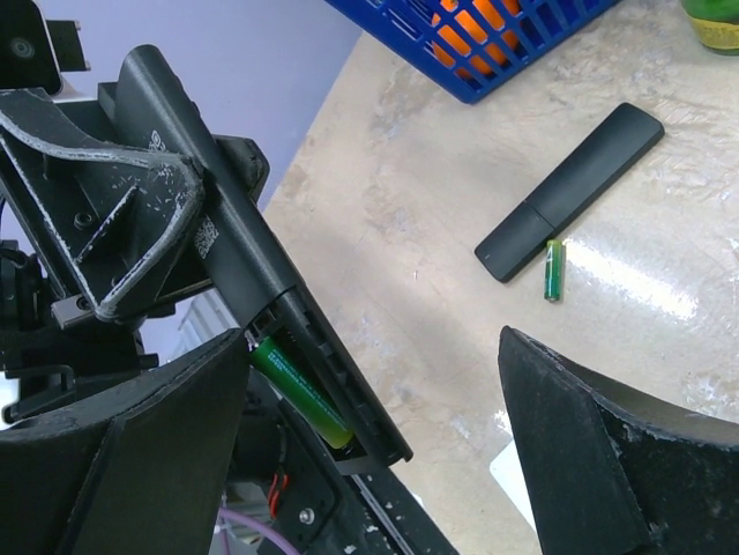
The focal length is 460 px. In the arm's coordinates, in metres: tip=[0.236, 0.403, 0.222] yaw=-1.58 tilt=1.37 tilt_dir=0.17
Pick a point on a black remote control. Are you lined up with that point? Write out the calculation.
Black remote control: at (219, 231)
Going straight down, the gripper lands at: (374, 339)
Offset right in the picture ≈ -0.020 m
Offset up in the picture ≈ 0.026 m
Picture right, in the arm's axes = (cos(yaw), sin(yaw)) = (cos(-1.58), sin(-1.58)) = (-0.009, -1.000)
Picture up, in the arm's axes = (-sin(yaw), cos(yaw)) = (1.000, -0.009)
Move = offset right × picture right + offset up × picture up = -0.020 × (-0.009, -1.000) + 0.026 × (1.000, -0.009) = (0.026, 0.020) m
New position = tip + move = (0.236, 0.403) + (0.026, 0.020) = (0.262, 0.423) m
Distance to move = √(0.026² + 0.020²) = 0.033 m
Lined up (within 0.02 m)? 0.033 ≥ 0.02, so no
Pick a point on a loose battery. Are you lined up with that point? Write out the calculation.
Loose battery: at (553, 269)
Going straight down, the gripper lands at: (374, 339)
Offset right in the picture ≈ 0.001 m
Offset up in the picture ≈ 0.096 m
Picture right, in the arm's axes = (cos(yaw), sin(yaw)) = (cos(-1.58), sin(-1.58)) = (-0.009, -1.000)
Picture up, in the arm's axes = (-sin(yaw), cos(yaw)) = (1.000, -0.009)
Move = offset right × picture right + offset up × picture up = 0.001 × (-0.009, -1.000) + 0.096 × (1.000, -0.009) = (0.096, -0.002) m
New position = tip + move = (0.236, 0.403) + (0.096, -0.002) = (0.332, 0.401) m
Distance to move = √(0.096² + (-0.002)²) = 0.096 m
Lined up (within 0.02 m)? 0.096 ≥ 0.02, so no
